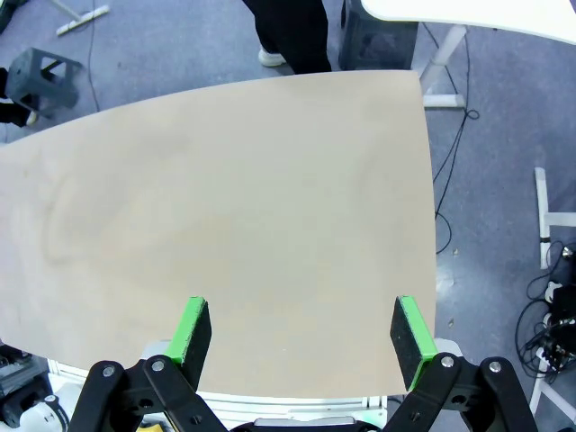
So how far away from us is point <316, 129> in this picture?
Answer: Approximately 54.9 cm.
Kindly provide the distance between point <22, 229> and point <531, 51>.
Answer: Approximately 236.0 cm.
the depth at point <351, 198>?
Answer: Approximately 54.3 cm.
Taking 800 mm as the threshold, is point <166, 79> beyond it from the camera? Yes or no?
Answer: Yes.
